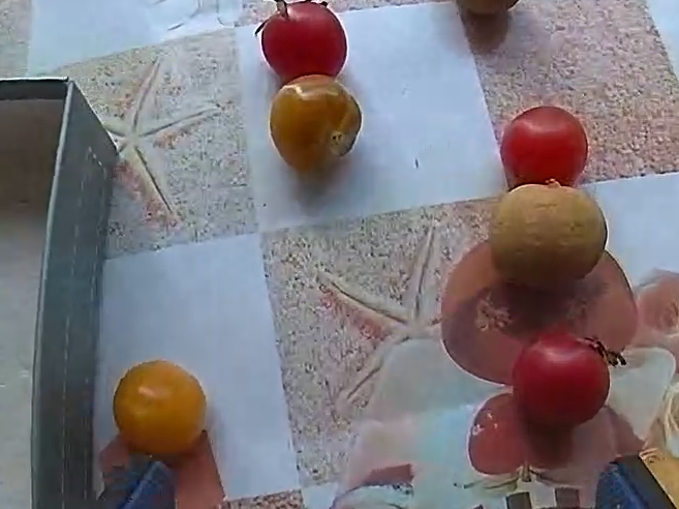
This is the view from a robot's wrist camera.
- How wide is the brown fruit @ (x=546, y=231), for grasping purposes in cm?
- 2.7 centimetres
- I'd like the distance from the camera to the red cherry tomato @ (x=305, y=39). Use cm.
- Somewhere near 15.1 centimetres.
